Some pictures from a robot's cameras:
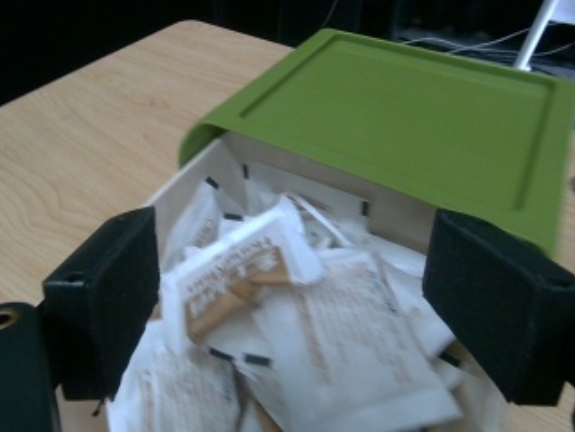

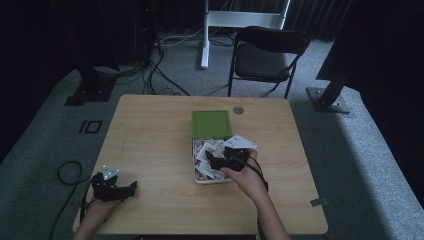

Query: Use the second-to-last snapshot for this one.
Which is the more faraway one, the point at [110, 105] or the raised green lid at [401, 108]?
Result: The point at [110, 105].
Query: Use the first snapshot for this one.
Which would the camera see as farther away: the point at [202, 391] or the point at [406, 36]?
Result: The point at [406, 36].
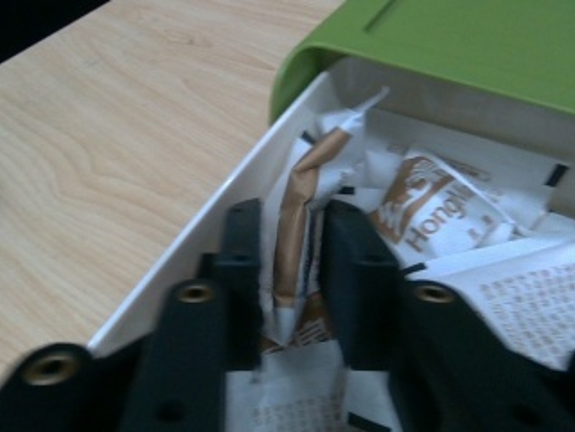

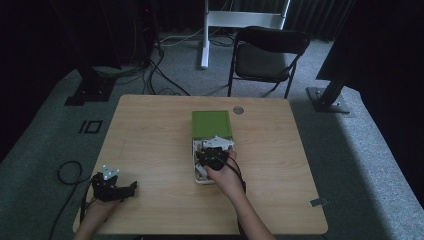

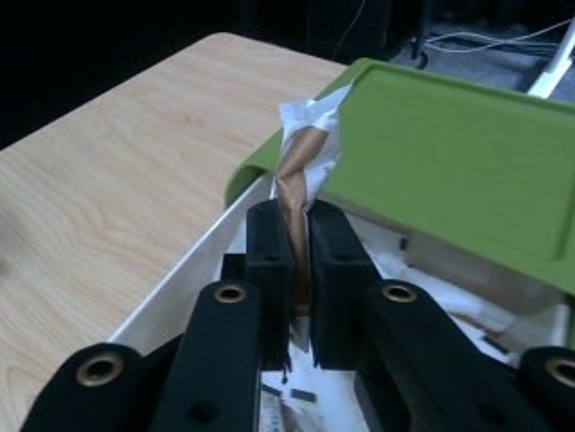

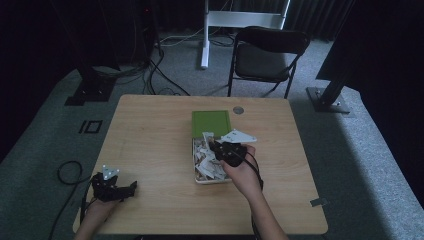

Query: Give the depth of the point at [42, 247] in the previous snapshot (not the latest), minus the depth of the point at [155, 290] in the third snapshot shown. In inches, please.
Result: 9.1 inches.
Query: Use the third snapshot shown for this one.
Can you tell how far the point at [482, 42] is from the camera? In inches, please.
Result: 4.5 inches.
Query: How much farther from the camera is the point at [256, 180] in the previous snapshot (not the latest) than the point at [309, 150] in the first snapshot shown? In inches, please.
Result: 1.3 inches.
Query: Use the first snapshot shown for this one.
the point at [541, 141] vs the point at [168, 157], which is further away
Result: The point at [168, 157].
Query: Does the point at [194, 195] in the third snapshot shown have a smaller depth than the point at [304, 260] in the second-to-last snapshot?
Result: No.
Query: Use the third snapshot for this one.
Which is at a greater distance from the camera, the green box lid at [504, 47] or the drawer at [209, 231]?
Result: The green box lid.
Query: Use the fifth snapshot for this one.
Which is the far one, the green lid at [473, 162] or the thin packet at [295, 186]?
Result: The green lid.
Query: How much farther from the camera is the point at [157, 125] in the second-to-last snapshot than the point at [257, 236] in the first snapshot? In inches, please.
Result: 11.0 inches.
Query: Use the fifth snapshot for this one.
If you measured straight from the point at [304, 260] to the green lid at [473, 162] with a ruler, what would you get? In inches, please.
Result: 5.0 inches.
